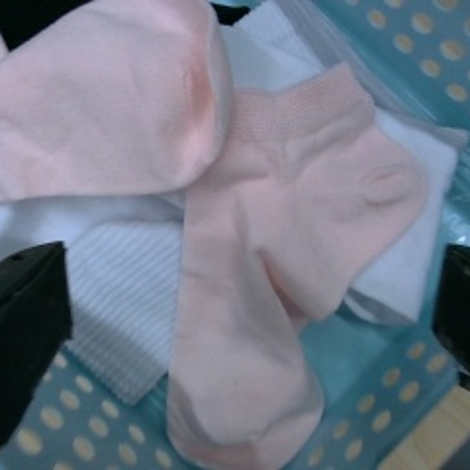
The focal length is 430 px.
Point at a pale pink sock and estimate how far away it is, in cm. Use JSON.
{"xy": [306, 198], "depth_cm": 17.0}
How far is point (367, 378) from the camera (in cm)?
18.5
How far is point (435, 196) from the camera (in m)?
0.172
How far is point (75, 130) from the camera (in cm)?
15.7
